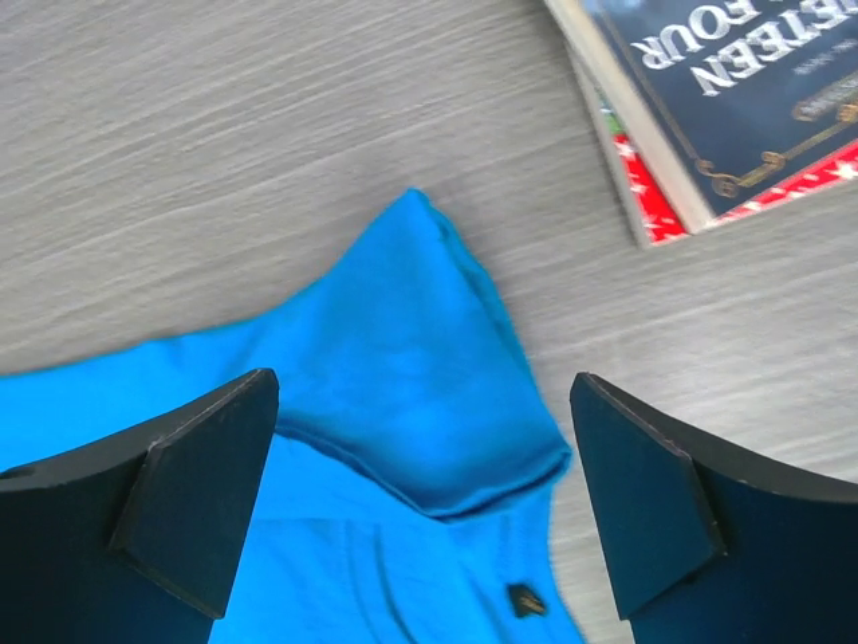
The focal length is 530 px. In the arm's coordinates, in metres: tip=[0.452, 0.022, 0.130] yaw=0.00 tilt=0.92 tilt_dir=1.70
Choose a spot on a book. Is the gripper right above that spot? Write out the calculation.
Book: at (733, 93)
Where the gripper would land: (459, 367)
Offset right in the picture ≈ 0.111 m
Offset up in the picture ≈ 0.111 m
Picture right, in the arm's axes = (cos(yaw), sin(yaw)) = (cos(0.00), sin(0.00)) = (1.000, 0.000)
Picture up, in the arm's axes = (-sin(yaw), cos(yaw)) = (0.000, 1.000)
Move = offset right × picture right + offset up × picture up = 0.111 × (1.000, 0.000) + 0.111 × (0.000, 1.000) = (0.111, 0.111) m
New position = tip + move = (0.452, 0.022) + (0.111, 0.111) = (0.563, 0.133) m
Length of the move = √(0.111² + 0.111²) = 0.157 m
Lined up (within 0.02 m)? 0.157 ≥ 0.02, so no
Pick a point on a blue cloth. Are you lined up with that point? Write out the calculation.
Blue cloth: at (418, 455)
Where the gripper would land: (459, 367)
Offset right in the picture ≈ -0.019 m
Offset up in the picture ≈ -0.043 m
Picture right, in the arm's axes = (cos(yaw), sin(yaw)) = (cos(0.00), sin(0.00)) = (1.000, 0.000)
Picture up, in the arm's axes = (-sin(yaw), cos(yaw)) = (0.000, 1.000)
Move = offset right × picture right + offset up × picture up = -0.019 × (1.000, 0.000) + (-0.043) × (0.000, 1.000) = (-0.019, -0.043) m
New position = tip + move = (0.452, 0.022) + (-0.019, -0.043) = (0.433, -0.021) m
Length of the move = √((-0.019)² + (-0.043)²) = 0.047 m
Lined up (within 0.02 m)? 0.047 ≥ 0.02, so no
